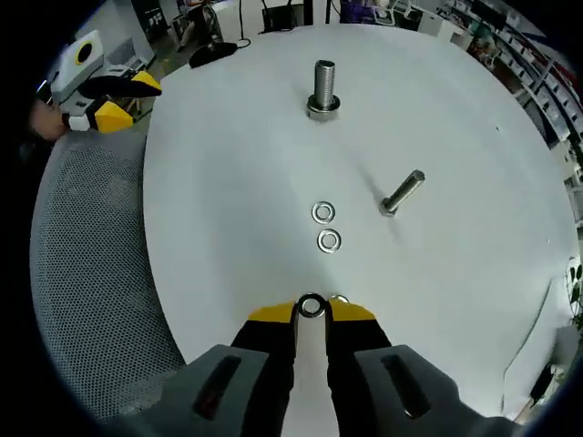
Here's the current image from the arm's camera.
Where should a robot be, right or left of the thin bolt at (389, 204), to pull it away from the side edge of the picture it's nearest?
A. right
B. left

B.

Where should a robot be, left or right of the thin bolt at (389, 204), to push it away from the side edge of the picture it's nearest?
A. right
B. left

A.

